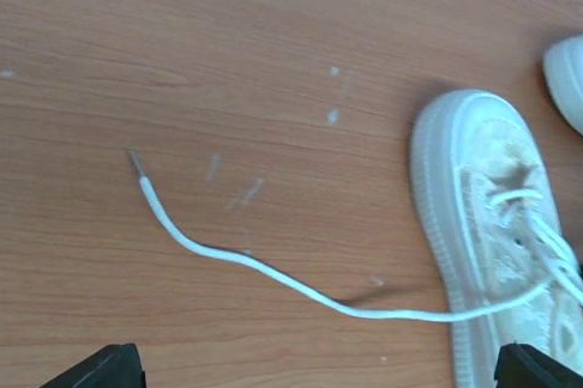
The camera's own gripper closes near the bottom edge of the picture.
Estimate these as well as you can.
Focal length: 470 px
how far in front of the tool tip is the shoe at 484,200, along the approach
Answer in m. About 0.205 m along the axis.
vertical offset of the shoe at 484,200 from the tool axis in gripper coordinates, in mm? The up/down move of the end effector in its own frame that lines it up with the shoe at 484,200 is 54 mm down.
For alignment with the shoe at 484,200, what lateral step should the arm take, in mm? Roughly 107 mm to the right for the shoe at 484,200.
